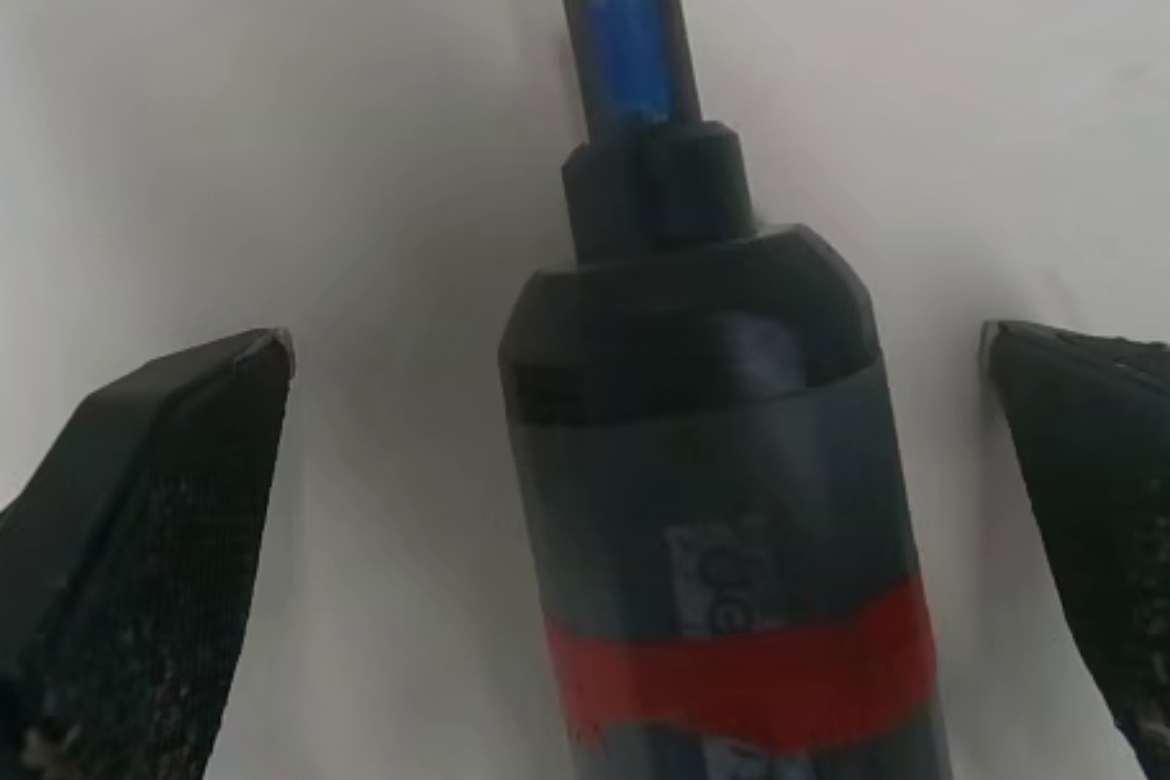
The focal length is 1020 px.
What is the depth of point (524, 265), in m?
0.102
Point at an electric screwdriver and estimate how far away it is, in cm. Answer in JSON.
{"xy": [729, 519], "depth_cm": 7.8}
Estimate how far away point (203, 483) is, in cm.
7.7
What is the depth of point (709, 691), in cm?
7.9
